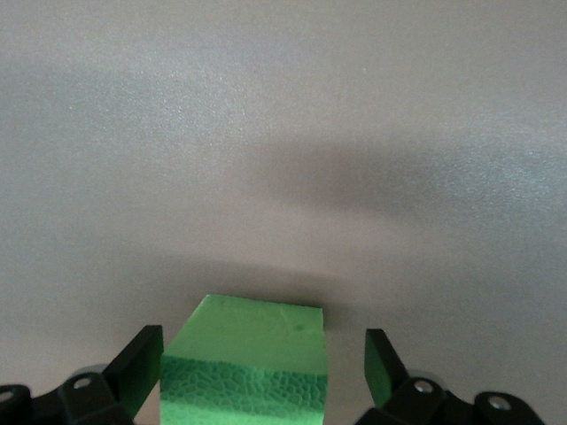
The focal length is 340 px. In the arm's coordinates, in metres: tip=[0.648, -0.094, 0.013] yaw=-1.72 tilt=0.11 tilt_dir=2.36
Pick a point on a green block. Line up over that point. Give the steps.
Green block: pixel (244, 362)
Where the gripper would land: (264, 345)
Gap right in the image ~ -0.002 m
Gap up in the image ~ 0.017 m (measured parallel to the ground, though from here the point appears below the landing spot)
Image right, in the arm's axes = (cos(yaw), sin(yaw)) = (cos(-1.72), sin(-1.72)) = (-0.149, -0.989)
Image up, in the arm's axes = (-sin(yaw), cos(yaw)) = (0.989, -0.149)
Move = gap right * image right + gap up * image up = -0.002 * (-0.149, -0.989) + 0.017 * (0.989, -0.149) = (0.017, -0.001) m
Goal = tip + move = (0.648, -0.094) + (0.017, -0.001) = (0.665, -0.095) m
Length of the move = sqrt(0.017**2 + (-0.001)**2) = 0.017 m
Lined up before moving (within 0.02 m)? 0.017 < 0.02, so yes
